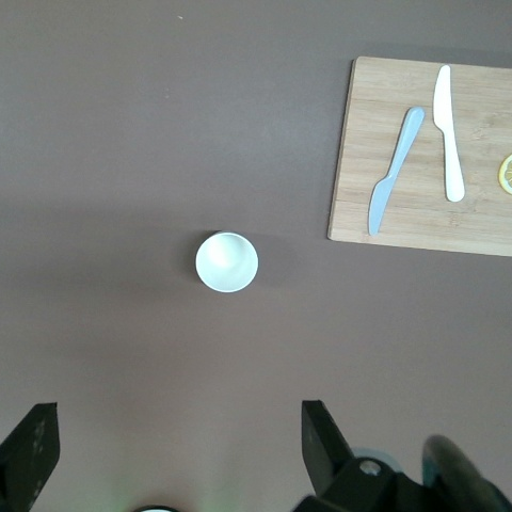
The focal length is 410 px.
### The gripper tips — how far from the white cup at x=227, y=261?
~41.1 cm.

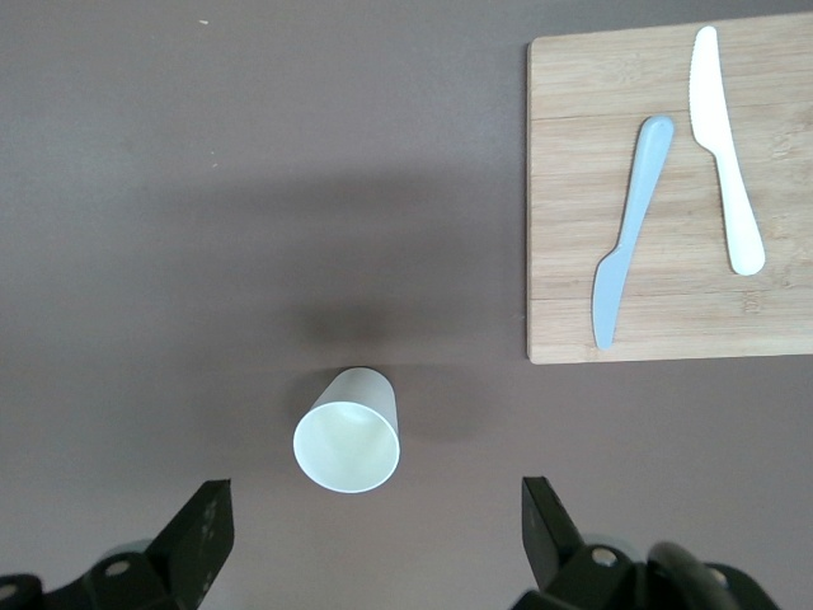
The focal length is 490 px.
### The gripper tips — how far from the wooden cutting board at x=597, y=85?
~30.8 cm.

